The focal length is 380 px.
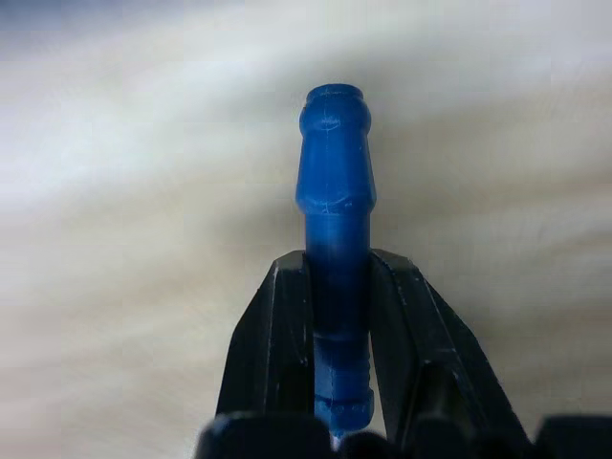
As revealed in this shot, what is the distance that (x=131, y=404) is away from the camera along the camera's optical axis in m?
0.132

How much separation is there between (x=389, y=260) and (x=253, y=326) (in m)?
0.036

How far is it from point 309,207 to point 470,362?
49mm

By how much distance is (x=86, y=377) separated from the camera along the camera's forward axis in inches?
5.38

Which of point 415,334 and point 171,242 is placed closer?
point 415,334

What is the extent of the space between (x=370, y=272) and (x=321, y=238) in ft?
0.048

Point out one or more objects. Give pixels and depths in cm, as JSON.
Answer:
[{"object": "small blue-handled screwdriver", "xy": [334, 191], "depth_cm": 8.9}]

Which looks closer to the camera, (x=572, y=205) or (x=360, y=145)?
(x=360, y=145)

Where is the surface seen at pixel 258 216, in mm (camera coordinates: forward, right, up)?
(142, -18, 6)

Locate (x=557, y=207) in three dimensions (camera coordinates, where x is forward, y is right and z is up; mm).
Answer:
(129, 87, 9)

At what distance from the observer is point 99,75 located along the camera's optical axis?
17.2cm

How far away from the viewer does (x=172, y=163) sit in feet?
0.508

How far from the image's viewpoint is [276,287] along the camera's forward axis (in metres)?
0.078

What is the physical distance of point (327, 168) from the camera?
9.1 centimetres

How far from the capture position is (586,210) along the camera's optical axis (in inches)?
5.04

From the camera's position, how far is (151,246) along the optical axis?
146 millimetres

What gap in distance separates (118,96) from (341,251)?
13.8 centimetres
